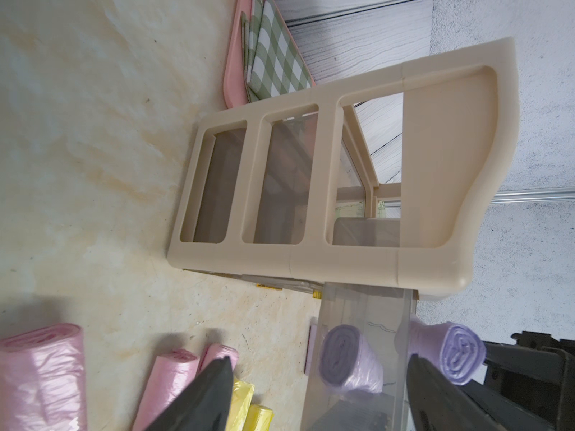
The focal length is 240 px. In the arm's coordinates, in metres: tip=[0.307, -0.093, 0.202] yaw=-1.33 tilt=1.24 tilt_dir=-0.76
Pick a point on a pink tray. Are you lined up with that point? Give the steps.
Pink tray: at (234, 78)
Going straight down, the gripper lands at: (61, 314)
Offset right in the image: about 0.149 m
Offset up in the image: about 0.247 m
Image right, in the arm's axes = (cos(yaw), sin(yaw)) = (cos(-1.33), sin(-1.33)) = (0.238, -0.971)
Image up, in the arm's axes = (-sin(yaw), cos(yaw)) = (0.971, 0.238)
Move = offset right * image right + offset up * image up = 0.149 * (0.238, -0.971) + 0.247 * (0.971, 0.238) = (0.275, -0.086) m
Target = tip + move = (0.307, -0.093) + (0.275, -0.086) = (0.582, -0.179) m
Length of the move = sqrt(0.275^2 + (-0.086)^2) = 0.288 m
Lined up (within 0.02 m)? 0.288 >= 0.02, so no
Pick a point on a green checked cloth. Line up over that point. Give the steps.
Green checked cloth: at (277, 75)
Going straight down, the gripper lands at: (61, 314)
Offset right in the image: about 0.234 m
Offset up in the image: about 0.300 m
Image right, in the arm's axes = (cos(yaw), sin(yaw)) = (cos(-1.33), sin(-1.33)) = (0.238, -0.971)
Image up, in the arm's axes = (-sin(yaw), cos(yaw)) = (0.971, 0.238)
Move = offset right * image right + offset up * image up = 0.234 * (0.238, -0.971) + 0.300 * (0.971, 0.238) = (0.347, -0.156) m
Target = tip + move = (0.307, -0.093) + (0.347, -0.156) = (0.654, -0.249) m
Length of the move = sqrt(0.347^2 + (-0.156)^2) = 0.380 m
Lined up before the move (within 0.02 m)? 0.380 >= 0.02, so no
